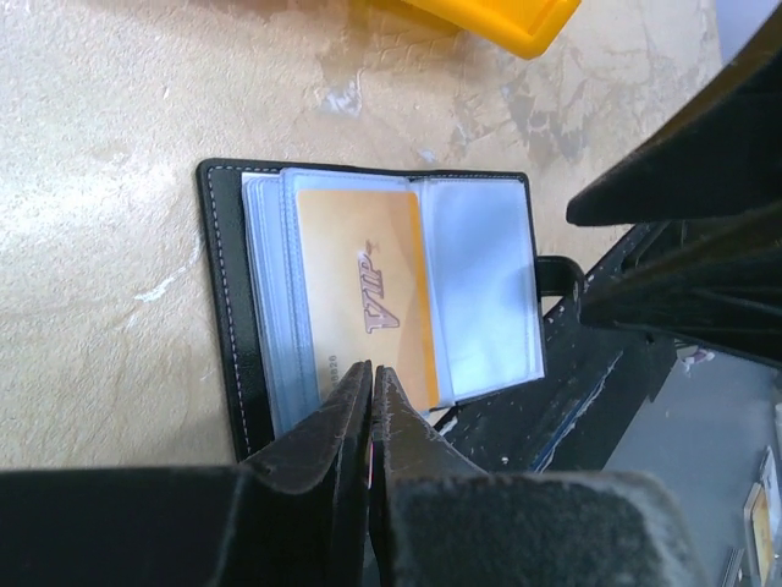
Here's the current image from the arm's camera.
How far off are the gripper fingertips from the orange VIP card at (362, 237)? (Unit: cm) 5.1 centimeters
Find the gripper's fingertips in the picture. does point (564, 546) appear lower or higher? lower
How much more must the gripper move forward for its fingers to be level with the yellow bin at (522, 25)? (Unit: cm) 14.1 centimeters
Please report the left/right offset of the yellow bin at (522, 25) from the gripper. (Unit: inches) 2.4 inches right
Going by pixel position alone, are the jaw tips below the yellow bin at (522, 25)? yes
